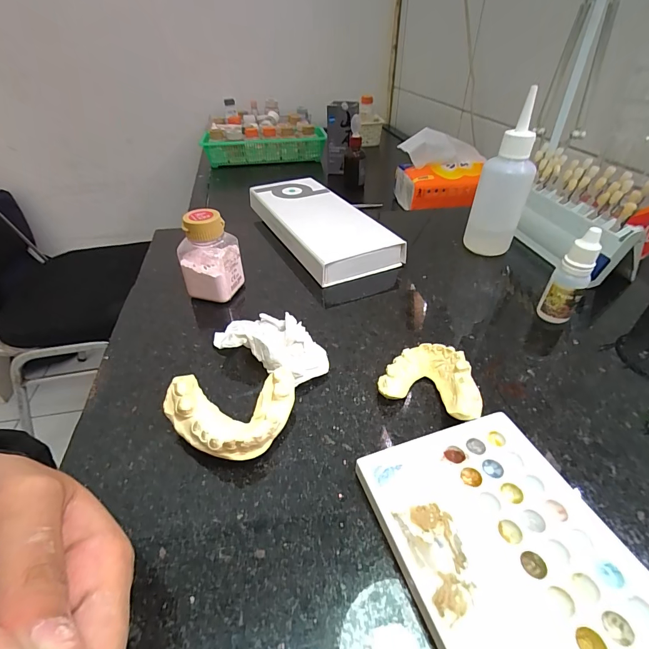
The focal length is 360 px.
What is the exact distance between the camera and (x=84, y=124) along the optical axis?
1.102 metres

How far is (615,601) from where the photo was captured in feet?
0.474

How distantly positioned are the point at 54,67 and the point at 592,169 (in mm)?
1346

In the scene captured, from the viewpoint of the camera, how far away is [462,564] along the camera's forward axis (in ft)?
0.505

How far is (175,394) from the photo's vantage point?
0.679 ft

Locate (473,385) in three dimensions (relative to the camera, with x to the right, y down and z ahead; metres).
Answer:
(0.091, 0.037, 0.222)

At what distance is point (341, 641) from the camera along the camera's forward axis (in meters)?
0.143

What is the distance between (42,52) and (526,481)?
1476mm

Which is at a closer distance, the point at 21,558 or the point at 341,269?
the point at 21,558

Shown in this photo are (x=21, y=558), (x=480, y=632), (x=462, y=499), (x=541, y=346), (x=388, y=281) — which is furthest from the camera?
(x=388, y=281)

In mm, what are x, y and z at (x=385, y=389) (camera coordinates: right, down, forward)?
(38, 41, 230)

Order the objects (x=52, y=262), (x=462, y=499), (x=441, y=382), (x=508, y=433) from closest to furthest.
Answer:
1. (x=462, y=499)
2. (x=508, y=433)
3. (x=441, y=382)
4. (x=52, y=262)

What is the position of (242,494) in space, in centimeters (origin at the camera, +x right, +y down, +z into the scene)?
(-4.2, 8.8, 18.8)

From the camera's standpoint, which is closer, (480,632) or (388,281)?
(480,632)

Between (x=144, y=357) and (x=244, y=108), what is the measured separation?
40.77 inches

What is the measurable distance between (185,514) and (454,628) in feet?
0.419

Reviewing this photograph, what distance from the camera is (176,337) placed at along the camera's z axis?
0.930 ft

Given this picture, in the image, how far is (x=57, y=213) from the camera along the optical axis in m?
1.270

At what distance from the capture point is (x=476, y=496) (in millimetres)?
178

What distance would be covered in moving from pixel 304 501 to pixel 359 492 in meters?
0.029

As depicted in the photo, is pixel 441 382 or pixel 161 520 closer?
pixel 161 520

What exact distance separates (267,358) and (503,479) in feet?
0.499

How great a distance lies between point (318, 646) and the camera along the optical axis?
0.142 m
